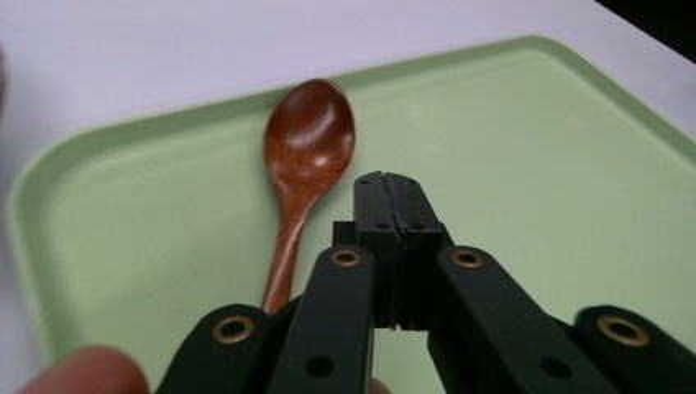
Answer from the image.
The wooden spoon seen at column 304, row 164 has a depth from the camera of 0.160m.
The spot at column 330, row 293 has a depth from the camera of 0.064m.
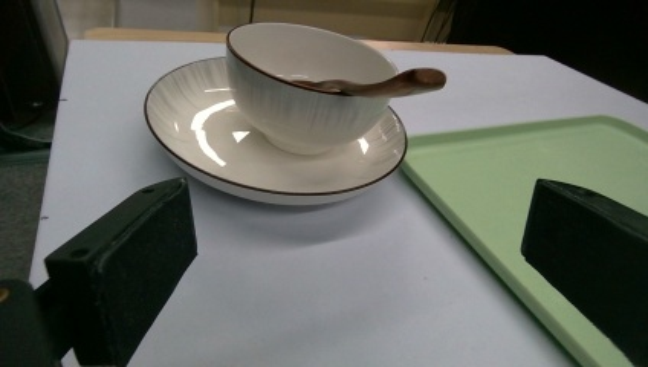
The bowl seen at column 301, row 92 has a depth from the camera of 0.178m.
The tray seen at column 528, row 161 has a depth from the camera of 0.316m.
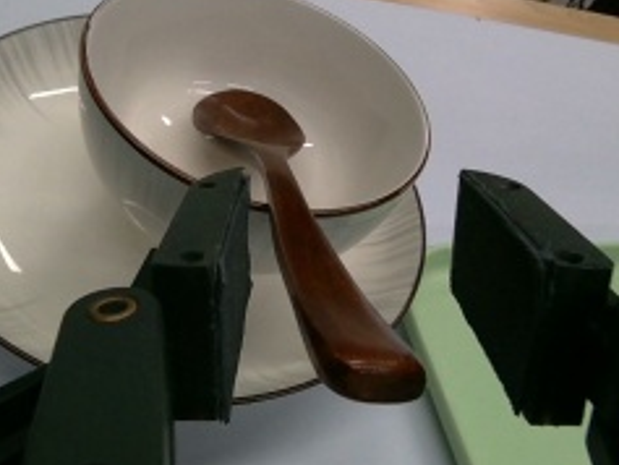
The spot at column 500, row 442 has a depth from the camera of 0.210m.
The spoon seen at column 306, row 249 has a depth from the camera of 0.095m.
